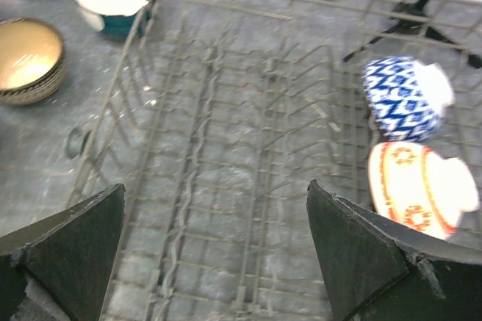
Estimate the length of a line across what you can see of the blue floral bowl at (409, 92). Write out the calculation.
Physical size ≈ 8.4 cm
Edge pixels: (367, 98), (452, 98)
Size in the image = 452 - 367 = 85 px
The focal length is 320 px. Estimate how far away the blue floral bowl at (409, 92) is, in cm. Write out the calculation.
Distance from the camera = focal length · physical size / size in the image = 320 · 8.4 / 85 = 31.6 cm
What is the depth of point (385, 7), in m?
0.52
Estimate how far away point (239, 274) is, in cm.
31.9
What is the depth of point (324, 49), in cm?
46.6
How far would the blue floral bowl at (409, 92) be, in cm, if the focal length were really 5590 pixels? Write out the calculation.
Distance from the camera = focal length · physical size / size in the image = 5590 · 8.4 / 85 = 552.4 cm
